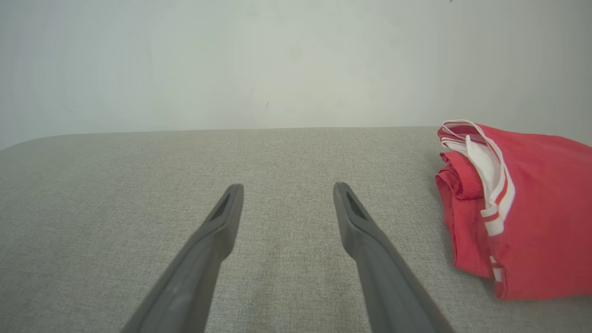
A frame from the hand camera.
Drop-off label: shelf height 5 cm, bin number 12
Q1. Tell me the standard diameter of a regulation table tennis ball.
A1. A regulation table tennis ball is 40 mm in diameter.

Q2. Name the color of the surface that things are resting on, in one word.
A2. Grey

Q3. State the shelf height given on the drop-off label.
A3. 5 cm

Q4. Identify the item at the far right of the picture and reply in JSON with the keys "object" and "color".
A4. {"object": "folded fabric item", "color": "red and white"}

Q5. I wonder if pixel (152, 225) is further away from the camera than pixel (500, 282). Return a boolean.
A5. True

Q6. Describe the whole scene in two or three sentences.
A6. Two dark gripper fingers reach in from the bottom of the view over a wide, plain grey surface. A folded red cloth item with white trim lies on the right side, partly cut off by the edge of the photo. Behind the surface is a plain, pale wall.

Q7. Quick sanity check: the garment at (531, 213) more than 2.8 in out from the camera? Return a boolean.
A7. True

